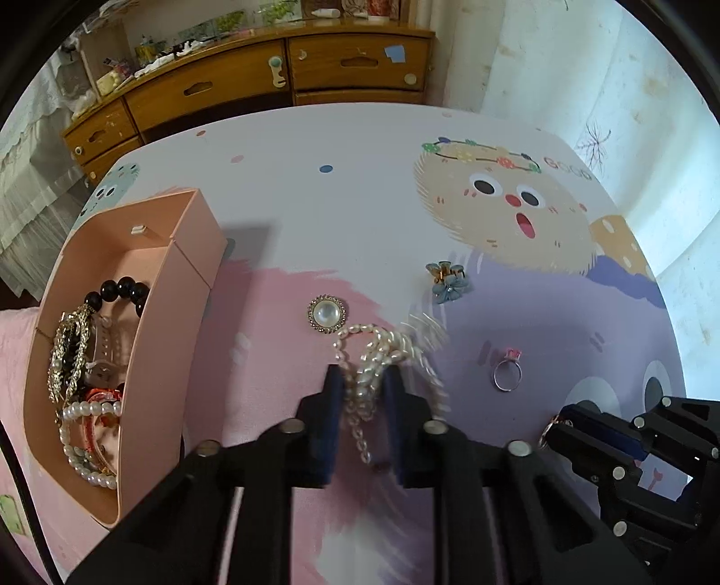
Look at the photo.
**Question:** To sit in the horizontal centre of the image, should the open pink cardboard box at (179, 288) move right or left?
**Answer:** Right

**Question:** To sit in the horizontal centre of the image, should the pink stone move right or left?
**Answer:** Left

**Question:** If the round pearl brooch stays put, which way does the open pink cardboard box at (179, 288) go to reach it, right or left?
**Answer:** Right

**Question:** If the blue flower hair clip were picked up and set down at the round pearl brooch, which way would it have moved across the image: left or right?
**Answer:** Left

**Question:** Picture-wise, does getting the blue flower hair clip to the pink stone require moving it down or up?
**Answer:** Down

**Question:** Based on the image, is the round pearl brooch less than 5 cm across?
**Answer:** Yes

